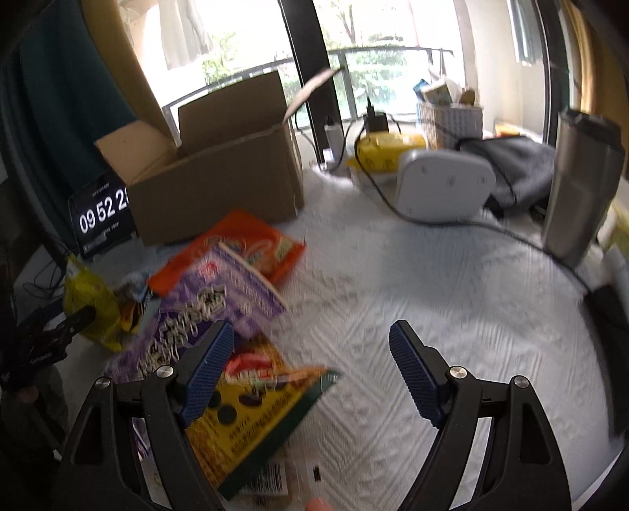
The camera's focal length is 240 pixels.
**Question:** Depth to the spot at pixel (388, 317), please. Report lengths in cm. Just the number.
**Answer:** 19.6

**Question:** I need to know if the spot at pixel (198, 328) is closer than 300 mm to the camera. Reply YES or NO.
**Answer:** YES.

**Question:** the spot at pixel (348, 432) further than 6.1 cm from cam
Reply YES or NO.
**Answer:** YES.

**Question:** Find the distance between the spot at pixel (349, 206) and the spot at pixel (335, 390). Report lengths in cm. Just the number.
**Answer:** 24.7

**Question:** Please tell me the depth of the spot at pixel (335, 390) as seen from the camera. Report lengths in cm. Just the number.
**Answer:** 16.1

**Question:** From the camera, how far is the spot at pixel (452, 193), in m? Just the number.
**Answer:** 0.211

